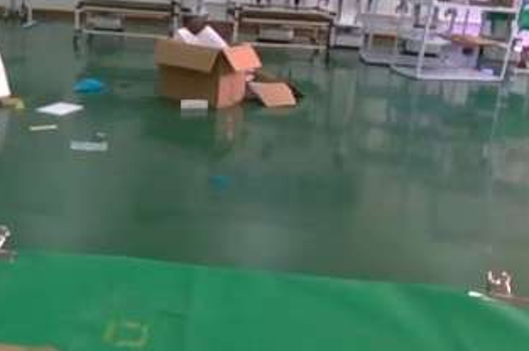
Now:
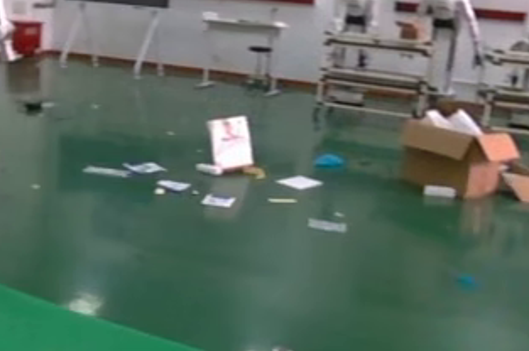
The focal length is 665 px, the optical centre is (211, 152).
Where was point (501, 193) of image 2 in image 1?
[248, 100]
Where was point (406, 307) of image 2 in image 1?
[167, 211]
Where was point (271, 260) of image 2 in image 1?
[36, 186]
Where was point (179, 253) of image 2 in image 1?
out of view
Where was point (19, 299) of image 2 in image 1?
out of view
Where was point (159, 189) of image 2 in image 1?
out of view
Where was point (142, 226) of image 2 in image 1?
out of view
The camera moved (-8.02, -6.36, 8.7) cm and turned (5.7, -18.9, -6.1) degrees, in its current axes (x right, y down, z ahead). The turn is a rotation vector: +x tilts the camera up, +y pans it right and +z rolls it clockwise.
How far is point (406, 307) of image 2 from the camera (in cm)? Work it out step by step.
Match in image 1: (167, 211)
Lens distortion: small
With the camera's turn undone = (167, 211) rotated by (-5.7, 18.9, 6.1) degrees = (381, 289)
Shift in x = 381 − 406 = -25 px
Pixels from centre = 381 − 211 = 170 px
Depth = (focal length × move right − pixels from centre × move ahead) ÷ shift = (665 × (-8.02) − 170 × 8.7) ÷ (-25) = (-5333.3 − 1479) ÷ (-25) = -6812.3 ÷ (-25) = 272.5 cm
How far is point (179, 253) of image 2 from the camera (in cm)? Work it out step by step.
Match in image 1: out of view, so can't triangulate
Depth ≈ 307.5 cm
